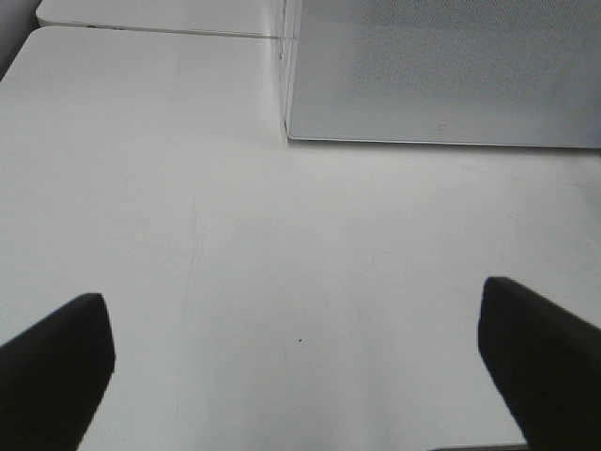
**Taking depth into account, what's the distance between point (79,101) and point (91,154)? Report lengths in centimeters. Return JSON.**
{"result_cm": 9.2}

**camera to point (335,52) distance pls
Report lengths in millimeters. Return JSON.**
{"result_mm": 393}

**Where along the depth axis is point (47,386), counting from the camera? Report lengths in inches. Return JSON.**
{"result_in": 3.6}

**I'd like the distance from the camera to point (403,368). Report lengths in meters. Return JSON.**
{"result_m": 0.330}

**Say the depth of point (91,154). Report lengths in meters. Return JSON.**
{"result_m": 0.460}

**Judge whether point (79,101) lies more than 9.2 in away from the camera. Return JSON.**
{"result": true}

